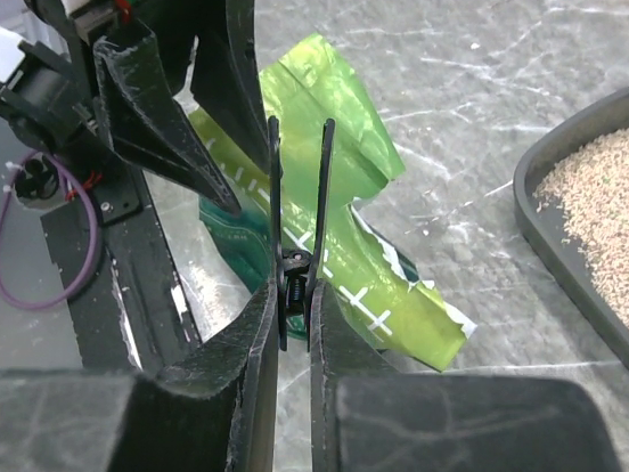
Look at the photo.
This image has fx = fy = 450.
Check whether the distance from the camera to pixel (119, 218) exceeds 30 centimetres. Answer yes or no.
Yes
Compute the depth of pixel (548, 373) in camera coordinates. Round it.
41 centimetres
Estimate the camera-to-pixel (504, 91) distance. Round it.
52 centimetres
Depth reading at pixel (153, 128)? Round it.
20 centimetres
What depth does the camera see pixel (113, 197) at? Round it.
51 centimetres
